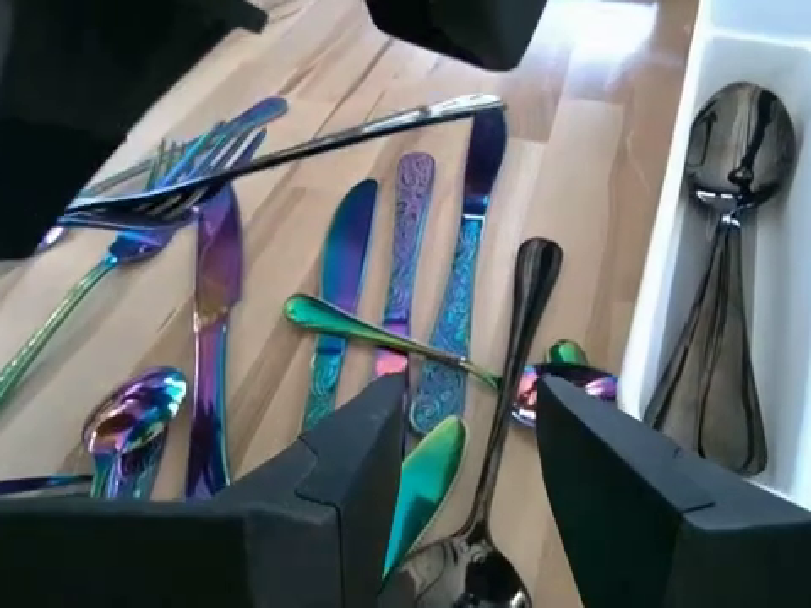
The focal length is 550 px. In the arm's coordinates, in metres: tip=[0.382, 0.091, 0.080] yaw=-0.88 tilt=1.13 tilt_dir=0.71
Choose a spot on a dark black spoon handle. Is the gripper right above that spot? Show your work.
Dark black spoon handle: pixel (526, 321)
Spot straight below the gripper: (467, 548)
Gap right in the image: about 0.029 m
Gap up in the image: about 0.089 m
Image right, in the arm's axes = (cos(yaw), sin(yaw)) = (cos(-0.88), sin(-0.88)) = (0.637, -0.771)
Image up, in the arm's axes = (-sin(yaw), cos(yaw)) = (0.771, 0.637)
Move = gap right * image right + gap up * image up = 0.029 * (0.637, -0.771) + 0.089 * (0.771, 0.637) = (0.087, 0.034) m
Target = tip + move = (0.382, 0.091) + (0.087, 0.034) = (0.469, 0.125) m
Distance to move = sqrt(0.087^2 + 0.034^2) = 0.093 m
Lined up (within 0.02 m)? 0.093 >= 0.02, so no
